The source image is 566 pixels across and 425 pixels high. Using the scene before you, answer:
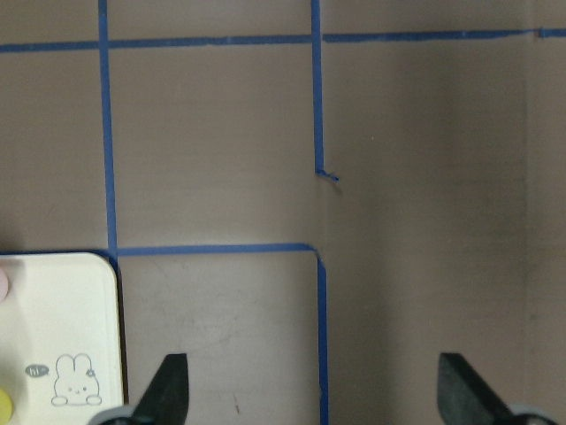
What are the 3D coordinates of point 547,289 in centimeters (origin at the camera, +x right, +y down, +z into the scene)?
(32.0, 9.5, 50.0)

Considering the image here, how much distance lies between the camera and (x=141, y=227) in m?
0.496

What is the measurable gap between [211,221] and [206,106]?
136 millimetres

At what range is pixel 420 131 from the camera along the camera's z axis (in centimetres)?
47.9

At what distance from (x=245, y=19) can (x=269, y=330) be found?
1.214ft

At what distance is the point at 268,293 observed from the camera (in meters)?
0.503

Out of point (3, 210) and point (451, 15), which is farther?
point (3, 210)

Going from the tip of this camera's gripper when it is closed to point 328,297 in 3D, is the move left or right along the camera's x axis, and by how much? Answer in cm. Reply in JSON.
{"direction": "right", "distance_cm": 3.9}

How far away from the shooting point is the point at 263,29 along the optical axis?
1.536 feet

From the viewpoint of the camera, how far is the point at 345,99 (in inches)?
18.74

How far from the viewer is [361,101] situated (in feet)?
1.562

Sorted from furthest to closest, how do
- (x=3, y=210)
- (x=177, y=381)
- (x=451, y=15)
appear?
(x=3, y=210) > (x=451, y=15) > (x=177, y=381)

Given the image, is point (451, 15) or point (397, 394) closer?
point (451, 15)

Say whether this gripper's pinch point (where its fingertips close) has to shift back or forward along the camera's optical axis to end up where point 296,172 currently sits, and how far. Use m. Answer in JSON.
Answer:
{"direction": "forward", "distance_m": 0.325}

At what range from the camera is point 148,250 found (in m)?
0.498

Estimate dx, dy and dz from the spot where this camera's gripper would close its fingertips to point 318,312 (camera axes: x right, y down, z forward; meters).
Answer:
(0.027, 0.064, 0.342)

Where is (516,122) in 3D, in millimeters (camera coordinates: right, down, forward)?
(269, -104, 478)

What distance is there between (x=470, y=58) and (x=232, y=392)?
1.624 feet

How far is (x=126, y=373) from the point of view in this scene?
1.679 ft

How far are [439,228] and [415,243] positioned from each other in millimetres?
34

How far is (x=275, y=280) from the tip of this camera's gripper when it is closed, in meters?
0.342

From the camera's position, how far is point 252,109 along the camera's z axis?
0.478 metres

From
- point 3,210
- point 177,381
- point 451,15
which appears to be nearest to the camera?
point 177,381

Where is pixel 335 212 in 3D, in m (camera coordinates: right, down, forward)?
(0.059, 0.001, 0.491)

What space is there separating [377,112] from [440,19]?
125mm

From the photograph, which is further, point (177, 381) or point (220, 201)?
point (220, 201)

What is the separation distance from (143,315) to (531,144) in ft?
1.677
